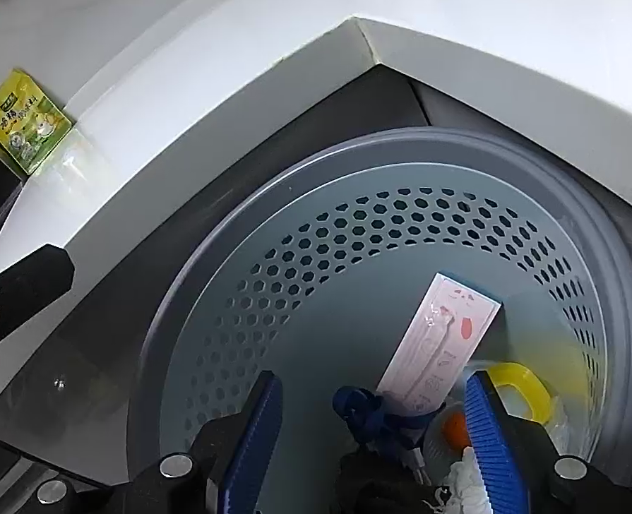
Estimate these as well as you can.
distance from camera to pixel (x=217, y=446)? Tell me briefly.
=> Estimated at 8.5 centimetres.
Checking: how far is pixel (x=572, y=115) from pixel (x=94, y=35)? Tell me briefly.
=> 79.4 centimetres or so.
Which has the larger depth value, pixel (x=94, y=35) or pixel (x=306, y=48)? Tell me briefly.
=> My answer is pixel (x=94, y=35).
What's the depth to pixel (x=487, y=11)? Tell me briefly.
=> Its depth is about 15.1 centimetres.
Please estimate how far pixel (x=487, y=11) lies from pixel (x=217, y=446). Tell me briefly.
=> I get 18.2 centimetres.
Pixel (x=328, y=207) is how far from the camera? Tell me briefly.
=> 28.0 centimetres from the camera.
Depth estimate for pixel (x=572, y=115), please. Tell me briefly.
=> Close to 10.9 centimetres.
